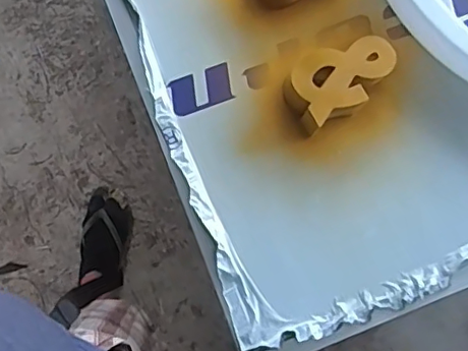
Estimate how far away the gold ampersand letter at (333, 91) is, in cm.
59.7
